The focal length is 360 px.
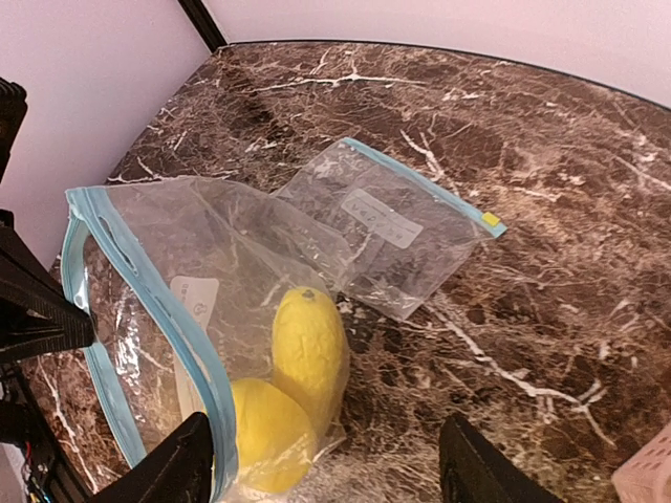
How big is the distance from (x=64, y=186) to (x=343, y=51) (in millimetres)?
516

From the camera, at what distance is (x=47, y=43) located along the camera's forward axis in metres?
0.39

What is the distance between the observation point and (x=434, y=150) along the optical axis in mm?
350

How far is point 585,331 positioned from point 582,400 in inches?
2.17

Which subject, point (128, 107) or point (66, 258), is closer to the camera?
point (66, 258)

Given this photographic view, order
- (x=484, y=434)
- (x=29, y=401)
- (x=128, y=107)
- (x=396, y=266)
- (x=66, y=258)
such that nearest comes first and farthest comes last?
(x=66, y=258), (x=484, y=434), (x=396, y=266), (x=29, y=401), (x=128, y=107)

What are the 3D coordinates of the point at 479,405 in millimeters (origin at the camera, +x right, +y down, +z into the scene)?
(115, 114, 235)

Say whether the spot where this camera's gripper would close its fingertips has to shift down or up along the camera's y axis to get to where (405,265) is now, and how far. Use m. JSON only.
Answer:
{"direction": "up", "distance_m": 0.040}

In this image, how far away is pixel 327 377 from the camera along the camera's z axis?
8.51 inches

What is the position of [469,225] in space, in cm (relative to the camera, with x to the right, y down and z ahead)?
(12.5, -2.3, 29.7)

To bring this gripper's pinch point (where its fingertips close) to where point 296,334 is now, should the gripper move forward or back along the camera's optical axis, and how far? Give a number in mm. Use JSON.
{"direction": "forward", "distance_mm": 120}

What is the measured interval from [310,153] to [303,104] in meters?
0.10

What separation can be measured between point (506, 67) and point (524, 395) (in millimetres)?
381

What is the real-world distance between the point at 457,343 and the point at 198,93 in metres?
0.56

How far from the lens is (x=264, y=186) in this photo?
39.8 centimetres

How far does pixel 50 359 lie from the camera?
0.39 meters

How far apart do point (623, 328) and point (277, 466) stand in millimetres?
281

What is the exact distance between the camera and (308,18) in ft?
1.68

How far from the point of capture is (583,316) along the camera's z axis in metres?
0.23

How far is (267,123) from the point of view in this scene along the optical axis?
0.45 meters

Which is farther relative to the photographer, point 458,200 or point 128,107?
point 128,107

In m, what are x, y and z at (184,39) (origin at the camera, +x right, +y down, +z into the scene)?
(-0.291, -0.436, 0.608)

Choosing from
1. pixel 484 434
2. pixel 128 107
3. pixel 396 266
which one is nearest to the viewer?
pixel 484 434

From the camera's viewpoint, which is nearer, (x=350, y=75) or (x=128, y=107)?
(x=350, y=75)

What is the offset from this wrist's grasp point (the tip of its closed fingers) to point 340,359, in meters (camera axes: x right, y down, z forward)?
(0.009, 0.018, 0.133)

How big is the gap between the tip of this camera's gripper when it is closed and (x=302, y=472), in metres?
0.14

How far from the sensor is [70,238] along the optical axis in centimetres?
13.8
